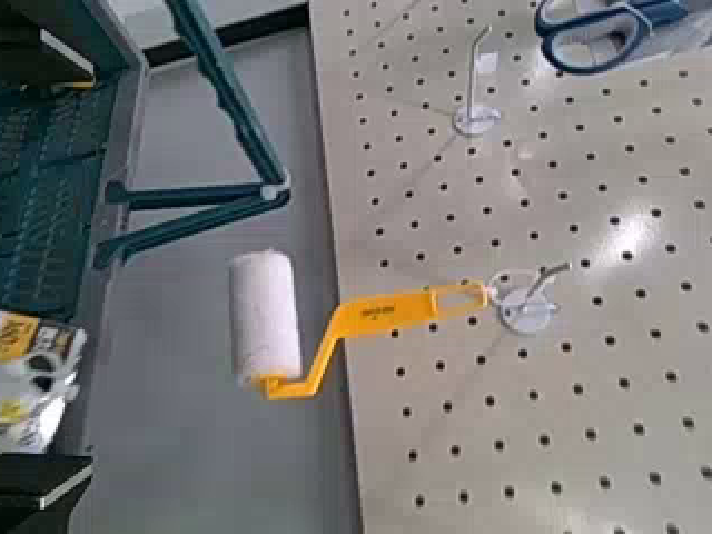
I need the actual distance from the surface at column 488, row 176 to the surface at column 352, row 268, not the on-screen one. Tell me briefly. Estimated: 13.3cm.
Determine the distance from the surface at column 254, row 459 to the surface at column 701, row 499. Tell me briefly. The distance is about 29.9cm.
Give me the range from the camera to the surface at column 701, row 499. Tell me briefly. Around 29.3cm.
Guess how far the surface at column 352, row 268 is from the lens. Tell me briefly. Maybe 39.2cm.
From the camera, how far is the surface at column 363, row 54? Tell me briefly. About 47.6cm.
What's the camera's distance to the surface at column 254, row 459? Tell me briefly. Somewhere near 37.9cm.
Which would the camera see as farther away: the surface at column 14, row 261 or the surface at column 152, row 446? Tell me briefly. The surface at column 152, row 446, it's more distant.
